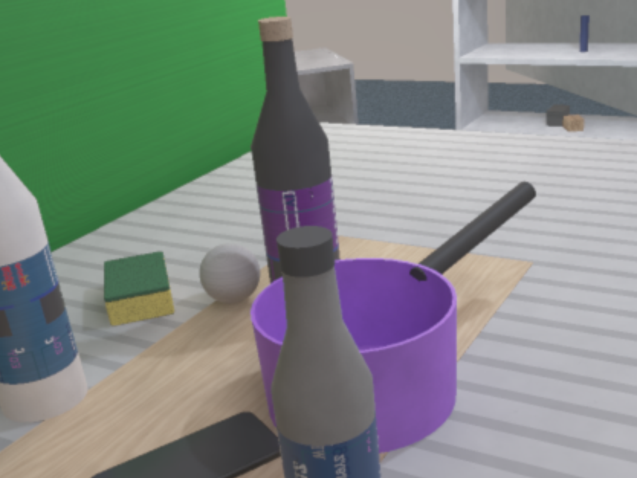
The actual distance between the ball seen at <229, 274> and the bottle seen at <3, 264> is close to 25.1 centimeters.
The vector from the sponge seen at <136, 289> to the phone seen at <182, 469> has a length of 29.7 centimeters.
Seen from the camera, of the bottle seen at <3, 264> and pixel <72, 293> the further one is pixel <72, 293>.
Judging by eye, the phone seen at <182, 469> is 59.9 centimeters from the camera.
In camera coordinates, the ball seen at <229, 274> has a depth of 83.6 centimeters.
